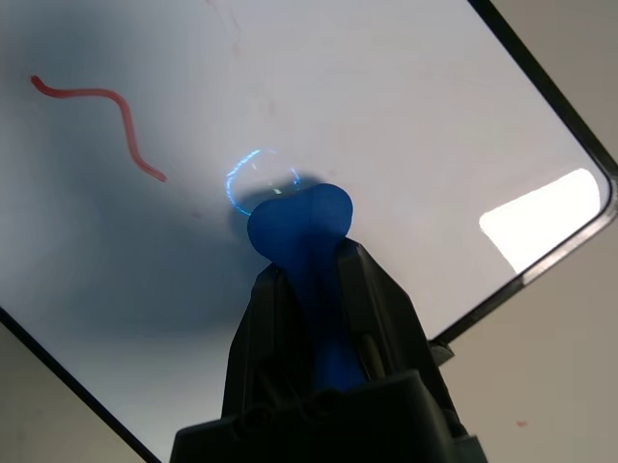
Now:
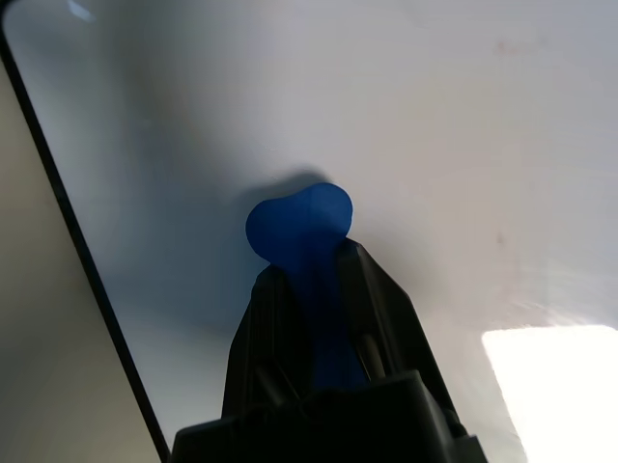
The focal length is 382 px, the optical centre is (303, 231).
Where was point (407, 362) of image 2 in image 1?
on the gripper
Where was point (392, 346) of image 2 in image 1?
on the gripper
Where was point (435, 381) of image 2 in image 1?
on the gripper
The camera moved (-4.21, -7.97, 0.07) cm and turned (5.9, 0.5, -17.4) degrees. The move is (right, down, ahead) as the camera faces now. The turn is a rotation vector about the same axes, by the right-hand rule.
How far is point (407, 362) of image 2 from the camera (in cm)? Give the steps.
Same point in image 1: it moves with the camera, so can't triangulate
Depth by eye: about 8.2 cm
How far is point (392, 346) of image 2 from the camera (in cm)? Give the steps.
Same point in image 1: it moves with the camera, so can't triangulate
Depth by eye: about 8.6 cm
